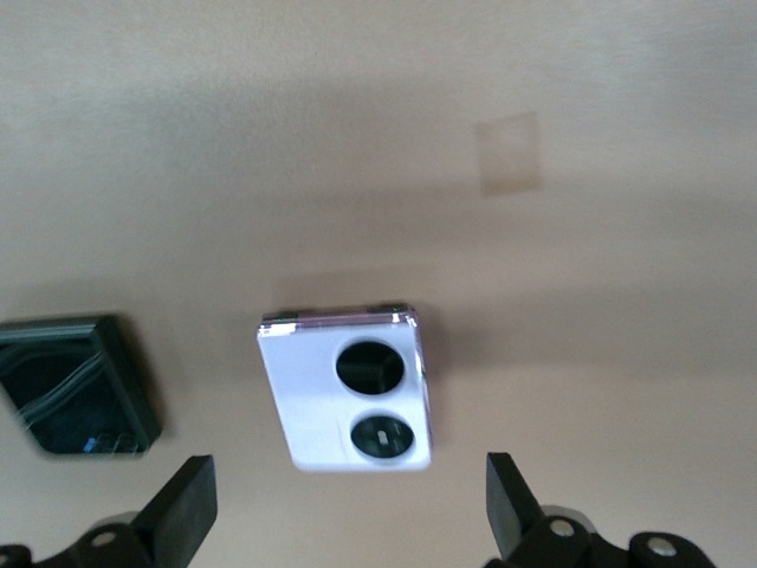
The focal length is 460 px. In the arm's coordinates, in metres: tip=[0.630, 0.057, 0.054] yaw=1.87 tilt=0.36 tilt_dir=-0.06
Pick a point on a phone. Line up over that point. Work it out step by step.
Phone: pixel (345, 369)
Where the gripper would land: (372, 382)
Gap right in the image: about -0.012 m
Gap up in the image: about 0.006 m
Image right, in the arm's axes = (cos(yaw), sin(yaw)) = (cos(1.87), sin(1.87)) = (-0.295, 0.956)
Image up, in the arm's axes = (-sin(yaw), cos(yaw)) = (-0.956, -0.295)
Move = gap right * image right + gap up * image up = -0.012 * (-0.295, 0.956) + 0.006 * (-0.956, -0.295) = (-0.002, -0.013) m
Goal = tip + move = (0.630, 0.057) + (-0.002, -0.013) = (0.628, 0.044) m
Length of the move = sqrt((-0.002)^2 + (-0.013)^2) = 0.013 m
Already lined up (within 0.02 m)? 0.013 < 0.02, so yes
